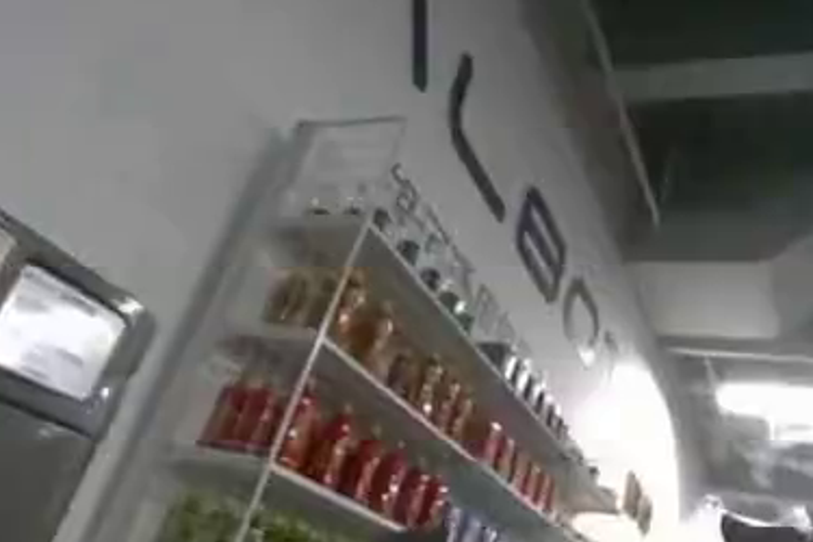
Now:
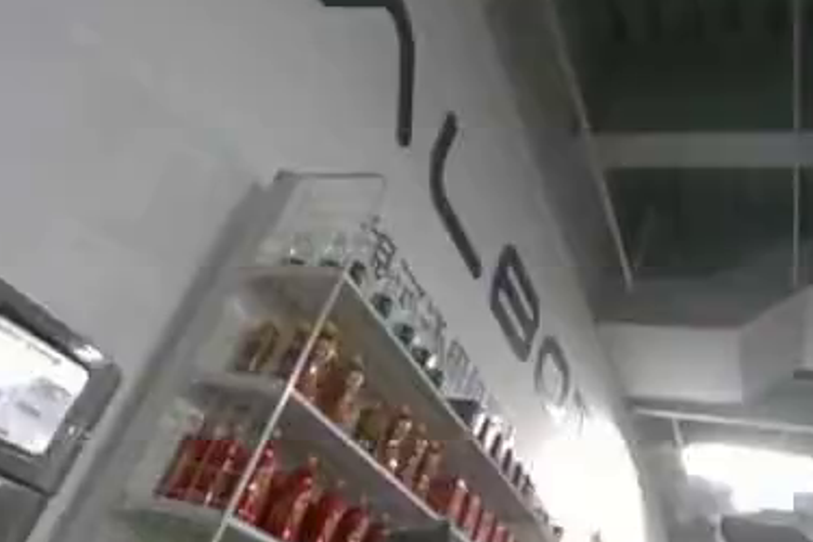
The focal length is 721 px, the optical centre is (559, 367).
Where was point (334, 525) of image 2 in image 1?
[374, 470]
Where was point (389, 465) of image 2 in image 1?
[423, 410]
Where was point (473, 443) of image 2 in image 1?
[505, 386]
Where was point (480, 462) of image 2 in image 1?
[513, 406]
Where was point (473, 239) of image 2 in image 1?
[495, 182]
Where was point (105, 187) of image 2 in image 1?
[127, 145]
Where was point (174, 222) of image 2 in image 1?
[198, 177]
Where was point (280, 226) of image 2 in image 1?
[302, 177]
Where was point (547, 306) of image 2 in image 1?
[573, 247]
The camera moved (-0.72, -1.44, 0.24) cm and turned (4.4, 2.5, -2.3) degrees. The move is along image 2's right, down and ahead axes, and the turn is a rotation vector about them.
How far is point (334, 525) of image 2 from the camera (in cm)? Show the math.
Same point in image 1: (374, 470)
Lens distortion: small
Without the rotation = (374, 470) rotated by (-4.4, -2.5, 2.3) degrees = (332, 520)
Shift in y = 520 - 525 = -5 px, too small to triangulate
Depth by eye ~ 198.1 cm
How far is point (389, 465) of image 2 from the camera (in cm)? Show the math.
Same point in image 1: (423, 410)
Lens distortion: small
Without the rotation = (423, 410) rotated by (-4.4, -2.5, 2.3) degrees = (386, 460)
Shift in y = 460 - 465 = -5 px, too small to triangulate
Depth by eye ~ 224.8 cm
